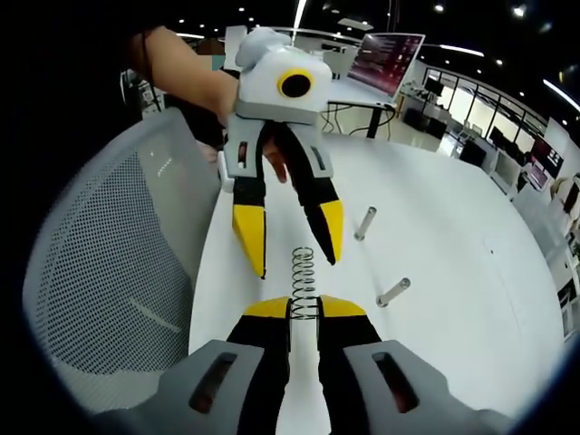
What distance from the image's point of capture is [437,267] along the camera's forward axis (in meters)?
0.245

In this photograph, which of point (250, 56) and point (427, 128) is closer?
point (250, 56)

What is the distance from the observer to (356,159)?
461mm

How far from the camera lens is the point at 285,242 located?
0.261 m

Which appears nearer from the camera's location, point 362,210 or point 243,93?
point 243,93

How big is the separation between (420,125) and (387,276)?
517.2 cm

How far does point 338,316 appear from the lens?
0.082 metres

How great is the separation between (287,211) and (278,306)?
0.218m

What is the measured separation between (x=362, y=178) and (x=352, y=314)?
363mm

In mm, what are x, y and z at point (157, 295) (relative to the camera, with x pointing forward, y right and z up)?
(161, -161, -94)

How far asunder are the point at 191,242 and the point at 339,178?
0.990 ft

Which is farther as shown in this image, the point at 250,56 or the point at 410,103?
the point at 410,103

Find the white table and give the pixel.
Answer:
[470, 300]

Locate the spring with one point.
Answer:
(304, 272)

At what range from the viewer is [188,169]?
25.8cm

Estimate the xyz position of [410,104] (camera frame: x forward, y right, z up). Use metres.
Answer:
(3.663, 2.829, 2.748)

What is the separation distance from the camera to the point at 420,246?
0.277m

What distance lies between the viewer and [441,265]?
247mm

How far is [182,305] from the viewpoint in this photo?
7.49 inches
